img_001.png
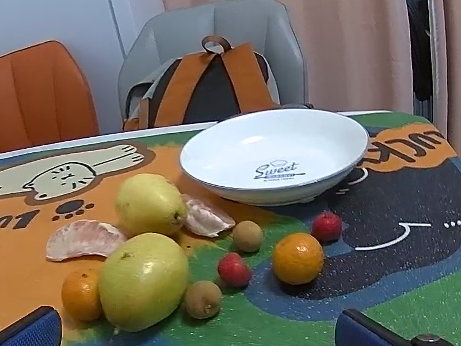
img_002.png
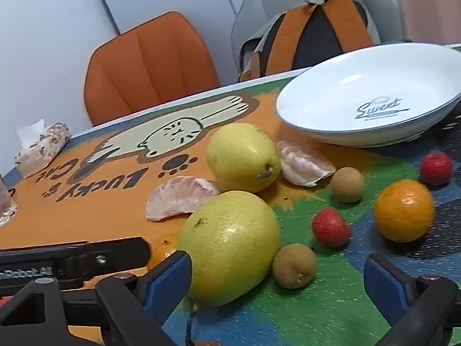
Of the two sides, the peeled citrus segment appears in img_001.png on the left.
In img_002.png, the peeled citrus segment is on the right.
